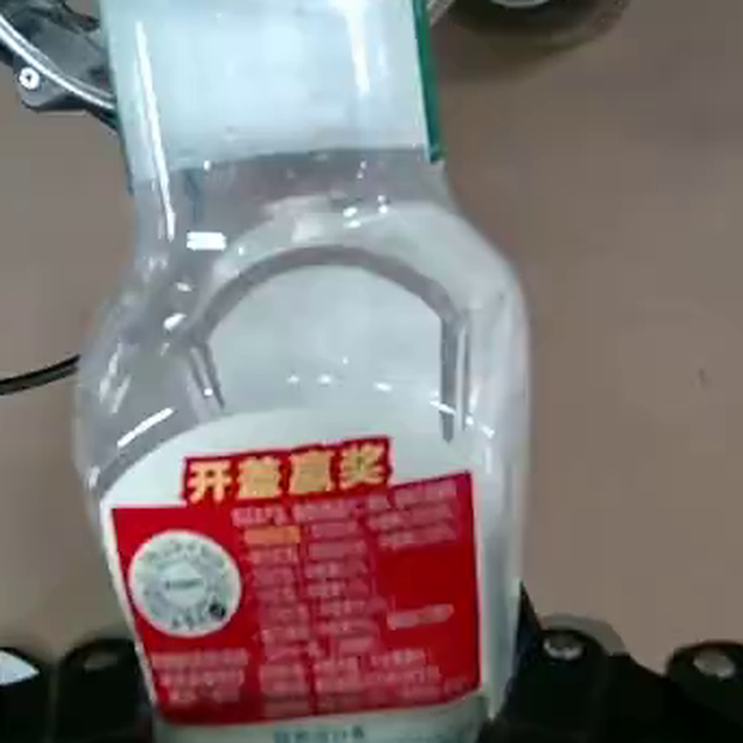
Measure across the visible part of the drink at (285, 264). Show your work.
Actual size ≈ 4.6 cm
Opposite edges: (129, 266), (507, 262)
Size in pixels = √((507 − 129)² + (266 − 262)²) = 378 px
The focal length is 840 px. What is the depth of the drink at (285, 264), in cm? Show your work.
Distance = focal length × actual size / size in pixels = 840 × 4.6 / 378 = 10.2 cm
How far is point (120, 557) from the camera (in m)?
0.093
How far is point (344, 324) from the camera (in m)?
0.094
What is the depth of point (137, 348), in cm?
9.5
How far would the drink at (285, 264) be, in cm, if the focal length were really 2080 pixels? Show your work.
Distance = focal length × actual size / size in pixels = 2080 × 4.6 / 378 = 25.3 cm
